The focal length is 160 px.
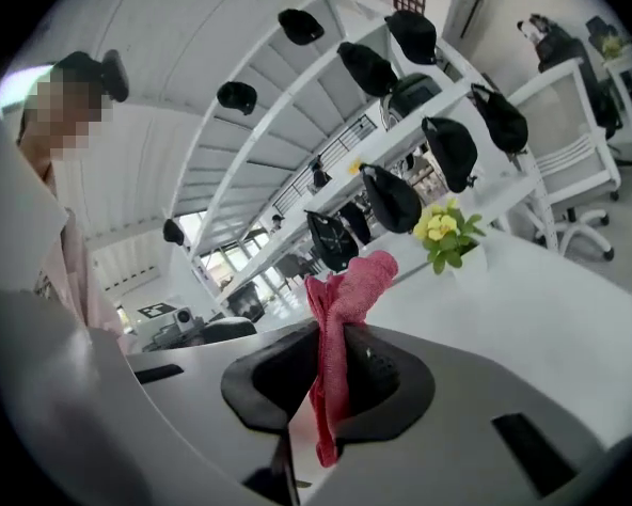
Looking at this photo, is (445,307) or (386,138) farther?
(386,138)

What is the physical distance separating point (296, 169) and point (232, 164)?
594 millimetres

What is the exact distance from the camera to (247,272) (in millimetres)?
911

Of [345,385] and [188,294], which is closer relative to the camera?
[345,385]

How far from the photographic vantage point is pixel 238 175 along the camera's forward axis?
2.584 feet

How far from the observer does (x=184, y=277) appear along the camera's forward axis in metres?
3.275

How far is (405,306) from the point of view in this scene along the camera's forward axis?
32.4cm

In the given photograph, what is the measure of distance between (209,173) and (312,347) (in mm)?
1513

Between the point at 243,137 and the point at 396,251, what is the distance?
1.316 meters

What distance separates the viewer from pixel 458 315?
197 mm

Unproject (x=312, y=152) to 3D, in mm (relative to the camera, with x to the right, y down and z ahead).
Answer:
(-39, -756, 1090)

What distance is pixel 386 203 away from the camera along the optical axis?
0.448m

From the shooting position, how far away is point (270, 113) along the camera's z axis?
21.43 inches

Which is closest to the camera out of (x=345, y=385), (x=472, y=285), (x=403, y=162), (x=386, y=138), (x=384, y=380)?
(x=384, y=380)

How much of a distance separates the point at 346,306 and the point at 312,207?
55.3cm

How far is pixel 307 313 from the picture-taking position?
0.805 meters

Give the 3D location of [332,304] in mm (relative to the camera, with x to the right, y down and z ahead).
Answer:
(11, 34, 104)

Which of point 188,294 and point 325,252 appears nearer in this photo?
point 325,252

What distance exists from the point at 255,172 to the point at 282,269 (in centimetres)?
184.8

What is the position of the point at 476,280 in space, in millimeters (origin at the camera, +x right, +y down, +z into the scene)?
(286, 53, 210)

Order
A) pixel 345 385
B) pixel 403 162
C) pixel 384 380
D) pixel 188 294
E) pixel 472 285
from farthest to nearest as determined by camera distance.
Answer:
pixel 188 294, pixel 403 162, pixel 472 285, pixel 345 385, pixel 384 380

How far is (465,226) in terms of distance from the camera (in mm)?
192

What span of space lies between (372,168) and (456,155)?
261 millimetres
